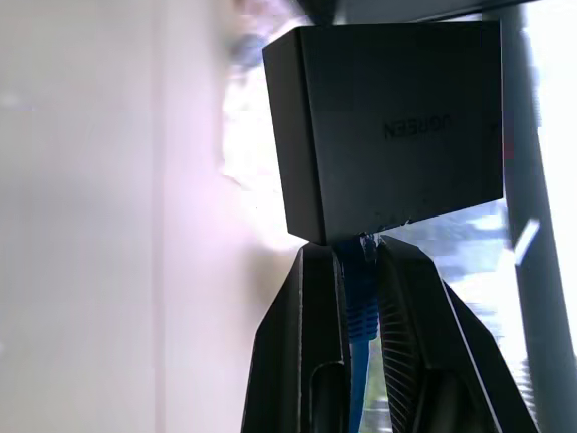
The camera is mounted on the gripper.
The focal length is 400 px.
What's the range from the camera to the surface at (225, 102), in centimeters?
38.5 cm
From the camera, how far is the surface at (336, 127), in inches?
3.4 in
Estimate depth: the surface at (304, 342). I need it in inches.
2.5 in
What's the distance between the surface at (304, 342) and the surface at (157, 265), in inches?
8.9 in
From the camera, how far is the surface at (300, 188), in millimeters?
92 mm
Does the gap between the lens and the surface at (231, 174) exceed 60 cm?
no
